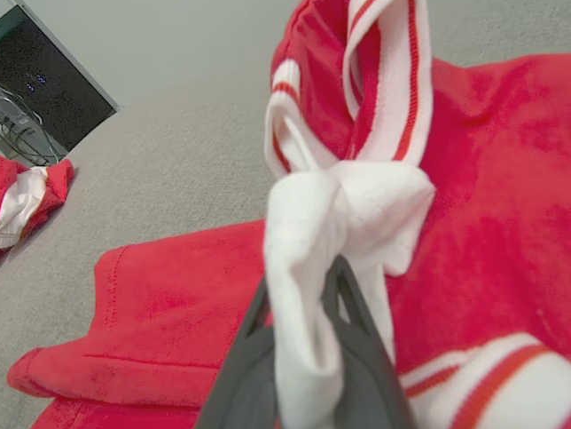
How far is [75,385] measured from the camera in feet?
0.612

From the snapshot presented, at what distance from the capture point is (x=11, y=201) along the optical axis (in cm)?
37.8

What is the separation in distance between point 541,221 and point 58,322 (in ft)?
0.879

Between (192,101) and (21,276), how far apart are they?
0.694 feet

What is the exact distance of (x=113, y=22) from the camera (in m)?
0.799

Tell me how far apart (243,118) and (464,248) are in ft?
0.735

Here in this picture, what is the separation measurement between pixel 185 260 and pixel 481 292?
0.438ft

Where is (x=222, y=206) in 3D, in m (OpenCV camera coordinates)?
(-0.037, -0.005, 0.255)

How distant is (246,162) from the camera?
275 mm

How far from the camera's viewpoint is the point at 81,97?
1510 millimetres

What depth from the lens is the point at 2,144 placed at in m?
1.432

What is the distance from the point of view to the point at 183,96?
45.5 cm

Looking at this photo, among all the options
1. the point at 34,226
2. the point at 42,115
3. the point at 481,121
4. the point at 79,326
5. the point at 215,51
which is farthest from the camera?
the point at 42,115

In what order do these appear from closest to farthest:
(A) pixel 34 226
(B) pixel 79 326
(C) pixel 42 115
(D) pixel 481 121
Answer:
(D) pixel 481 121 → (B) pixel 79 326 → (A) pixel 34 226 → (C) pixel 42 115

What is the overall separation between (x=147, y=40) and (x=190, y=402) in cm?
78.0

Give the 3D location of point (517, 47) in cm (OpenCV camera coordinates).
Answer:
(11.9, -8.6, 21.8)

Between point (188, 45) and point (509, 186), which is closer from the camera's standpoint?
point (509, 186)

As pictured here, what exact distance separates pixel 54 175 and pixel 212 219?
26.8 centimetres

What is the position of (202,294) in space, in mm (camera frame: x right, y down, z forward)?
(-36, 34, 192)

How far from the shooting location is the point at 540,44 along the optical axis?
212 mm

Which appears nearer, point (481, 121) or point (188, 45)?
point (481, 121)

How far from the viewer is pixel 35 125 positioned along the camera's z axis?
139.5cm

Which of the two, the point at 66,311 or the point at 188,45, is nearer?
the point at 66,311
